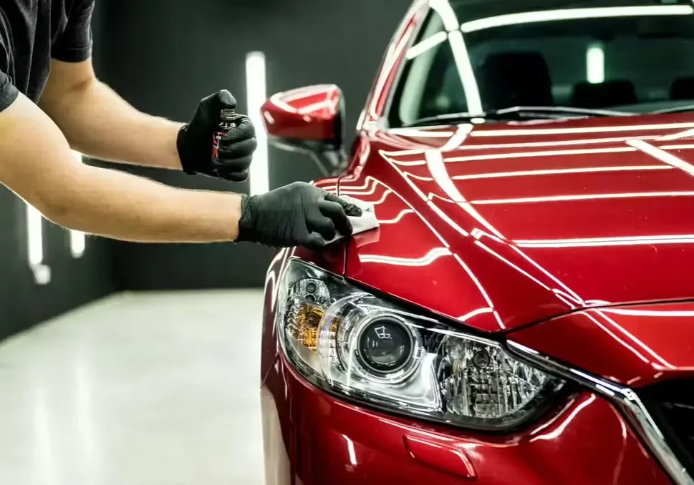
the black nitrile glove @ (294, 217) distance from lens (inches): 71
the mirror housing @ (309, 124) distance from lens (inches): 102
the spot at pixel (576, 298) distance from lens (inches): 62
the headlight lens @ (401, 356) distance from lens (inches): 65
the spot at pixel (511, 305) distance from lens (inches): 63
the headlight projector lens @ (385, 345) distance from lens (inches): 65
